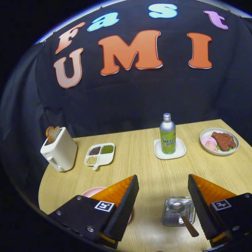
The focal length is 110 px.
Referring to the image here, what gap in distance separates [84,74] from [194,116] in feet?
2.605

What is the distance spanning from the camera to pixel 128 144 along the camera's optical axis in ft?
1.958

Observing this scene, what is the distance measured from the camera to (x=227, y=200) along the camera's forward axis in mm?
41

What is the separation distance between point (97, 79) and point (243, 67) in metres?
0.952

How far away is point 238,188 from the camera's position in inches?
7.08

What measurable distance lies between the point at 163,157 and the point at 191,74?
53.7 cm

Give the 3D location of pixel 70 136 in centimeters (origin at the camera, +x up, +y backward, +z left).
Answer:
(-6.6, -61.2, 33.4)

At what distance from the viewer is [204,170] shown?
12.35 inches

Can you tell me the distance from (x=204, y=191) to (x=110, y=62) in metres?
0.717

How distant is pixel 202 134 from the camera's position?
465mm

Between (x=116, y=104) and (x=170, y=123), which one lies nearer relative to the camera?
(x=170, y=123)

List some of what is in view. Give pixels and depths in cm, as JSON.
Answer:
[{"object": "white coaster", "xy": [171, 156], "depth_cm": 43.1}, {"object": "bench", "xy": [153, 168], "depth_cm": 41.0}]

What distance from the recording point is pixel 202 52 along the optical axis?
40.4 centimetres

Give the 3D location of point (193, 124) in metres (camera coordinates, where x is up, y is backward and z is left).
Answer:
(0.011, -0.598, -0.397)

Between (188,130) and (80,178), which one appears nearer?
(80,178)

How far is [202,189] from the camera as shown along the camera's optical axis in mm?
77

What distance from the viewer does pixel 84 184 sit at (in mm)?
410
